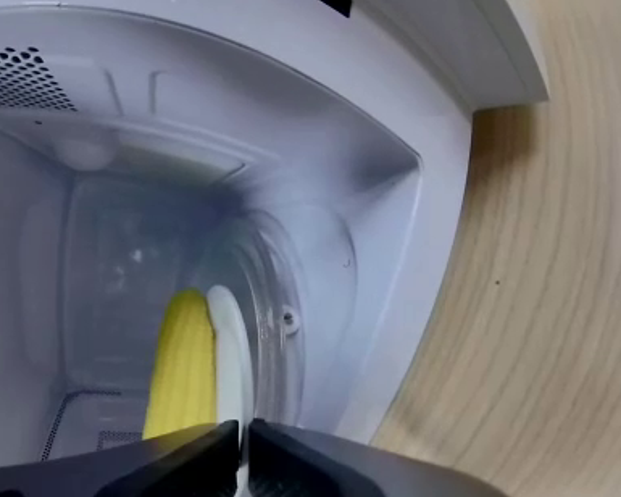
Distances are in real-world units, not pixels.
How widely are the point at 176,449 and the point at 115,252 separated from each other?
0.247 meters

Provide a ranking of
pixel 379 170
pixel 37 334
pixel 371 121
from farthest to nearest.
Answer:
pixel 37 334 > pixel 379 170 > pixel 371 121

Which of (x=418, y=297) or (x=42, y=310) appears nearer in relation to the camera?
(x=418, y=297)

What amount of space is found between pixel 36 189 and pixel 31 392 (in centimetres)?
19.3

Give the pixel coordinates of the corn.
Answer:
[181,363]

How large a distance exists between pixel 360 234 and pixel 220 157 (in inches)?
2.82

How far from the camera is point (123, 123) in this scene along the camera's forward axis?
0.077 m

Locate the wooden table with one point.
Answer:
(604, 289)

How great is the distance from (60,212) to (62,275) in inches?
2.81

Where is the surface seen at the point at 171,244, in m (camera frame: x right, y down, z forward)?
(-0.156, -0.009, 0.250)

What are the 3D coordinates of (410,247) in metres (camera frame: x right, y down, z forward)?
(0.032, -0.001, 0.078)

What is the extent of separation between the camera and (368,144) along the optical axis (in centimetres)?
7.5

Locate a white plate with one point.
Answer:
(229, 344)

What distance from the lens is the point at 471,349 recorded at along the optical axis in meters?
0.086

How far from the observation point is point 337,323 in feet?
0.308

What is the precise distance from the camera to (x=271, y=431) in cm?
7.8

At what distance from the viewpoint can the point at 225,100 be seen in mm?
65

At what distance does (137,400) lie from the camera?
21.8cm

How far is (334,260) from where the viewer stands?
0.105 metres

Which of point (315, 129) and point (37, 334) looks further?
point (37, 334)
